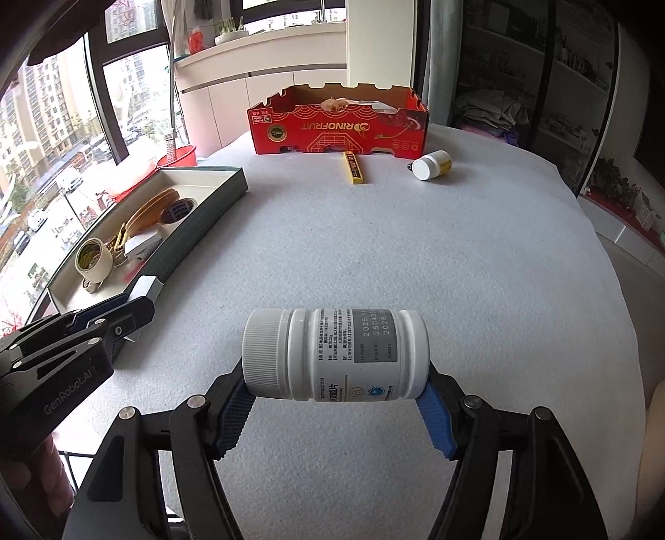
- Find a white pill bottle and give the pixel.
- x=335, y=355
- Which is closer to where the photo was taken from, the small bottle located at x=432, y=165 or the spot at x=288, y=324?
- the spot at x=288, y=324
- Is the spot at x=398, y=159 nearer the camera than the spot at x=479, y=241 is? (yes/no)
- no
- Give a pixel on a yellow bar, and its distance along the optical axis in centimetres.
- x=354, y=168, 33 cm
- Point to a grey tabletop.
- x=416, y=249
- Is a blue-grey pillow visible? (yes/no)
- no
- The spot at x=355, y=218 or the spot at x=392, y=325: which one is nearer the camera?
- the spot at x=392, y=325
